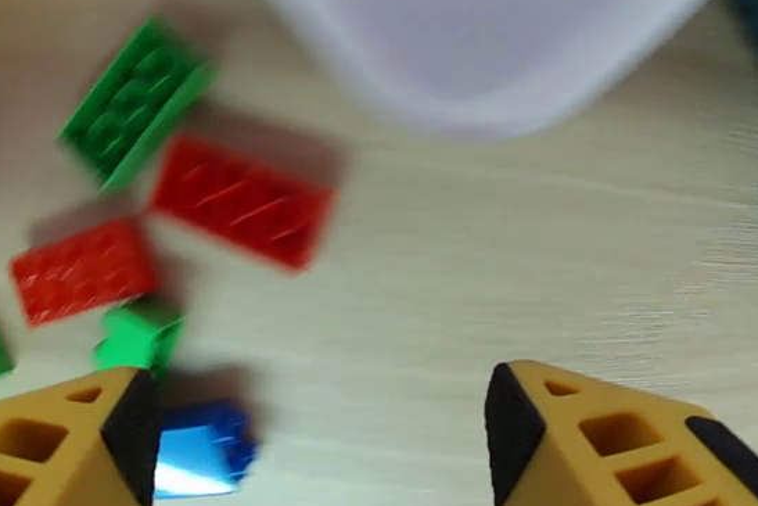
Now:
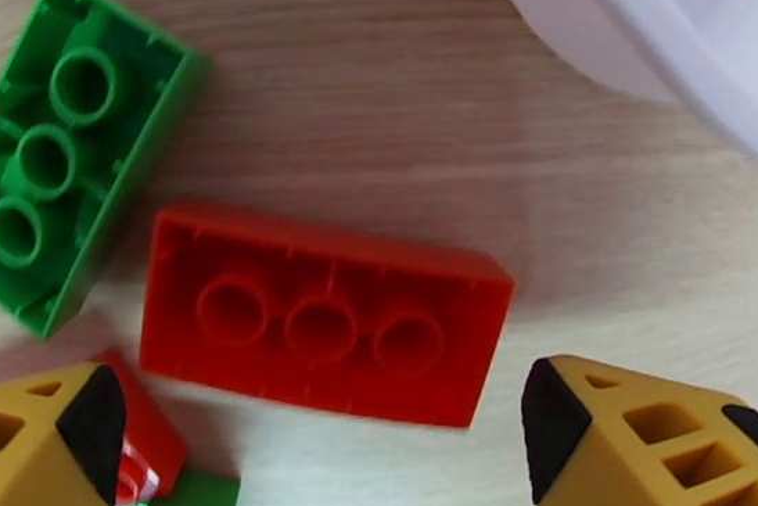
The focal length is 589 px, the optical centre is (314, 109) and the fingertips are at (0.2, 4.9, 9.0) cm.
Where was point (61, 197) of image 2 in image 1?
[129, 125]
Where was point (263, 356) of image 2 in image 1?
[210, 208]
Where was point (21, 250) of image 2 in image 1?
[102, 148]
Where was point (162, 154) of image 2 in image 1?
[180, 111]
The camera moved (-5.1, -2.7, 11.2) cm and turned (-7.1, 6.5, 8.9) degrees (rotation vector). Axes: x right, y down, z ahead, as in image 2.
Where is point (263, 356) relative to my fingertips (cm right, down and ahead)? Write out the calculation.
In image 1: (210, 208)
Lens distortion: too large to triangulate
Estimated depth ≈ 9.9 cm
Right of the camera ≈ -0.9 cm
Down from the camera ≈ 4.5 cm
From the fingertips = (right, down, depth) - fingertips = (-0.9, 4.5, 9.9) - (0.2, 4.9, 9.0) = (-1.1, -0.4, 0.9) cm
Between the fingers? maybe
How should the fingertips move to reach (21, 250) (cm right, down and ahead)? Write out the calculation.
In image 1: (102, 148)
Lens distortion: too large to triangulate
Estimated depth ≈ 10.1 cm
Right of the camera ≈ -5.7 cm
Down from the camera ≈ 2.7 cm
From the fingertips = (right, down, depth) - fingertips = (-5.7, 2.7, 10.1) - (0.2, 4.9, 9.0) = (-5.9, -2.2, 1.1) cm
Between the fingers? no
